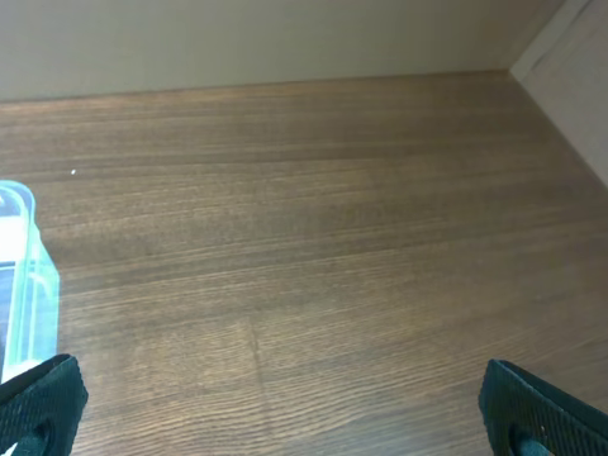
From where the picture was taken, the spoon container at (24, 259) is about 0.231 meters away.
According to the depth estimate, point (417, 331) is 0.372 meters from the camera.
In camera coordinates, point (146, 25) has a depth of 0.395 meters.
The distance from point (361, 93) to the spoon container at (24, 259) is 0.436 meters.
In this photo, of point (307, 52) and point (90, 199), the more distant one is point (307, 52).
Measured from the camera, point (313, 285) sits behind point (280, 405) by 0.061 meters.
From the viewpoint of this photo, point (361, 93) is 0.540 meters away.
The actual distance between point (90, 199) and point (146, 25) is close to 0.180 meters.
